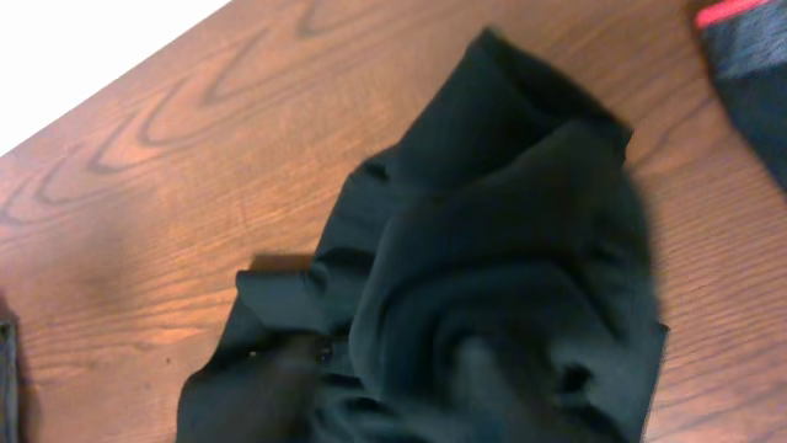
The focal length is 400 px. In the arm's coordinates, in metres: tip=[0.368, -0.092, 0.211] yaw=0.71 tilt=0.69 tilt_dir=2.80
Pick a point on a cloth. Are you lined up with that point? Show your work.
Cloth: at (742, 25)
Spot straight below the gripper: (503, 309)
Offset right in the picture: about 0.150 m
Offset up in the picture: about 0.174 m
Picture right, in the arm's axes = (cos(yaw), sin(yaw)) = (cos(0.71), sin(0.71)) = (0.758, 0.652)
Picture up, in the arm's axes = (-sin(yaw), cos(yaw)) = (-0.652, 0.758)
Move = offset right * picture right + offset up * picture up = 0.150 * (0.758, 0.652) + 0.174 * (-0.652, 0.758) = (0.000, 0.230) m
Target = tip + move = (0.368, -0.092) + (0.000, 0.230) = (0.368, 0.138) m
Length of the move = sqrt(0.000^2 + 0.230^2) = 0.230 m
Lined up (within 0.02 m)? 0.230 >= 0.02, so no
